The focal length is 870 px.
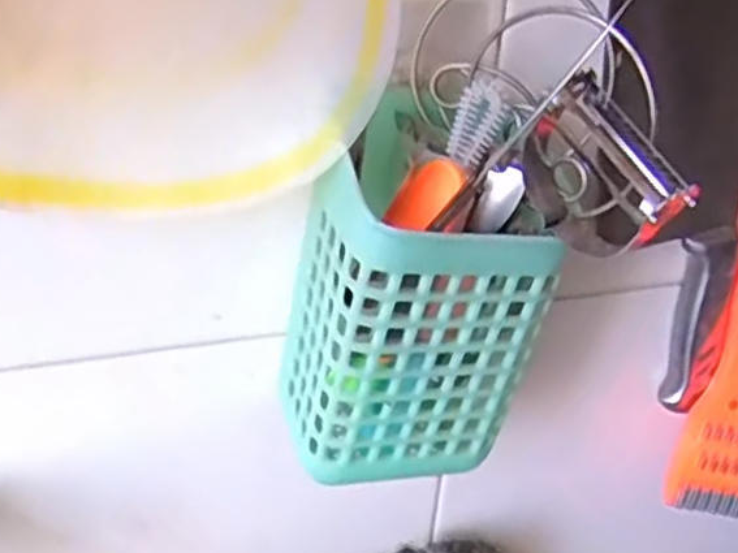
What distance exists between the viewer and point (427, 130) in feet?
1.045

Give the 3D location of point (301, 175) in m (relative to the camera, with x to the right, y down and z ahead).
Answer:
(-0.023, -0.035, 0.298)

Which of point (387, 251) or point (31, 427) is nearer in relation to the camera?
point (387, 251)

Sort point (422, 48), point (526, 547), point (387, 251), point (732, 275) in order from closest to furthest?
1. point (387, 251)
2. point (422, 48)
3. point (732, 275)
4. point (526, 547)

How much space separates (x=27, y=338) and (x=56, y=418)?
3.8 centimetres

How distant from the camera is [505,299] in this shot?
0.303 metres

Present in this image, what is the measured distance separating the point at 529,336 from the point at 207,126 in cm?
13.7

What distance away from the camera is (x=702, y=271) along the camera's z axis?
0.411 meters

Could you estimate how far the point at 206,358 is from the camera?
362 mm

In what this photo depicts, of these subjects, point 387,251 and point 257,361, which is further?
point 257,361

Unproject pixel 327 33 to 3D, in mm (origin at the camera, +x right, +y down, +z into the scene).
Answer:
(-13, -78, 278)

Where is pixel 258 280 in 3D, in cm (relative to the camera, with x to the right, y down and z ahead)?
(-4.3, 0.1, 34.4)

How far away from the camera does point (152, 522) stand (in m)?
0.395

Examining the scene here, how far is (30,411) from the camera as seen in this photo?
34.5 cm

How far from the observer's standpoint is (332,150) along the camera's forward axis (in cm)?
29.1

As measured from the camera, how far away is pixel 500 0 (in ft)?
1.058

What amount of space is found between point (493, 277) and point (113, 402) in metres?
0.166

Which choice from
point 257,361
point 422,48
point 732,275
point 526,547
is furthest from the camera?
point 526,547

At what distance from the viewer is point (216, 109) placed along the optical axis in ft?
0.949

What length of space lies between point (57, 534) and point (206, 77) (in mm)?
210

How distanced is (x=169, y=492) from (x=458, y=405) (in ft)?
0.480

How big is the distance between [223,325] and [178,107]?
0.326 feet

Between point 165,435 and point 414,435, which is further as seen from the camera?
point 165,435
